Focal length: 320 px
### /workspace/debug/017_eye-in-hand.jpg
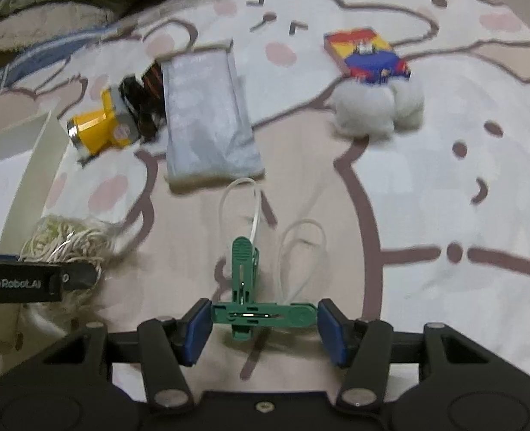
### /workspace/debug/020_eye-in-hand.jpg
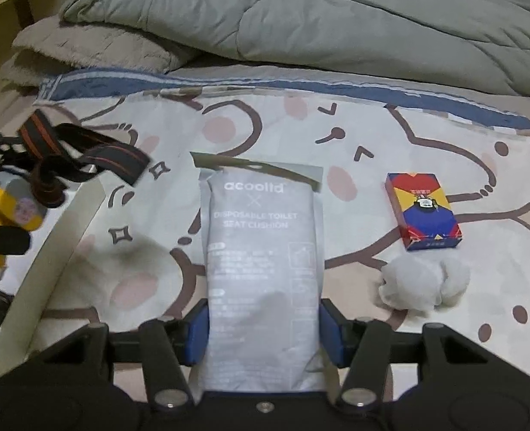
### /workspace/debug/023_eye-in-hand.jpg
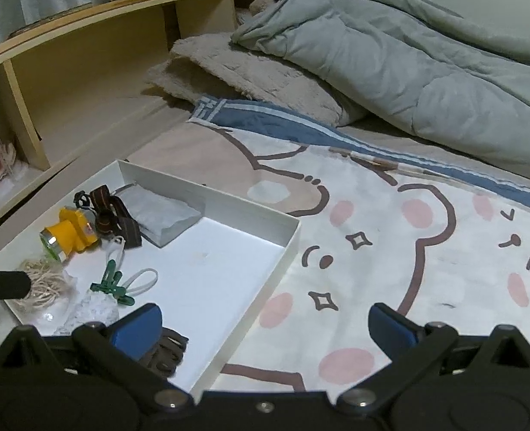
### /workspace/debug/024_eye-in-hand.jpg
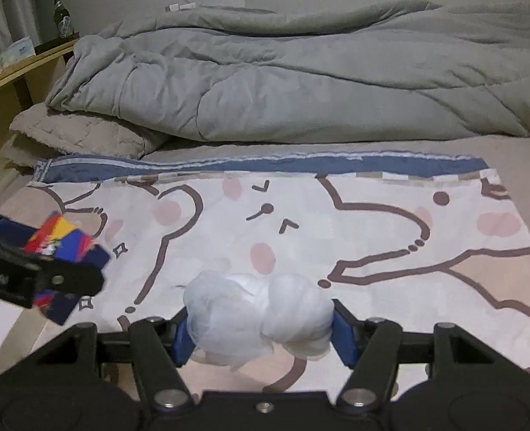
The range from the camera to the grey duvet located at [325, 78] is 60 centimeters.
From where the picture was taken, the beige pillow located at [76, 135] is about 63 centimeters away.
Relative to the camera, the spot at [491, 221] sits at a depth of 34 centimeters.
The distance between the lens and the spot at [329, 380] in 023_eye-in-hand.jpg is 25 centimeters.
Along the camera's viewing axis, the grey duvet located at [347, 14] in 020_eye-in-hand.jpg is 51 centimeters out.
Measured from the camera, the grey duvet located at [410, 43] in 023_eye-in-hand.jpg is 60 centimeters away.
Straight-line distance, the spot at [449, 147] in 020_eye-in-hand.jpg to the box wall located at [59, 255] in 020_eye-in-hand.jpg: 48 centimeters.
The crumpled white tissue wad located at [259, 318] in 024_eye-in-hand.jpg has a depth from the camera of 12 centimeters.
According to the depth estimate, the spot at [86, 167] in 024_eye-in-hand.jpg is 62 centimeters from the camera.
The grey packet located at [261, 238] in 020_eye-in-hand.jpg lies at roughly 14 centimeters from the camera.
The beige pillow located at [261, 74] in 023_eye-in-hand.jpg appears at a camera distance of 60 centimeters.
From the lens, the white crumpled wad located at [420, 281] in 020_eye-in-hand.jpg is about 22 centimeters away.
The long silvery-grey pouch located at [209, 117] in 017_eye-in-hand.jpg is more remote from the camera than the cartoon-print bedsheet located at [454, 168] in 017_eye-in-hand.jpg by 4 centimeters.
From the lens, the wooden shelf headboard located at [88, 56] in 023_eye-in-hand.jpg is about 75 centimeters away.
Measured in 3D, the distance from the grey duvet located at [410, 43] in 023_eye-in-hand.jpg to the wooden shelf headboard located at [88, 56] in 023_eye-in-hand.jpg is 86 centimeters.
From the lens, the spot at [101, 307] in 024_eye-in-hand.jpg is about 35 centimeters away.
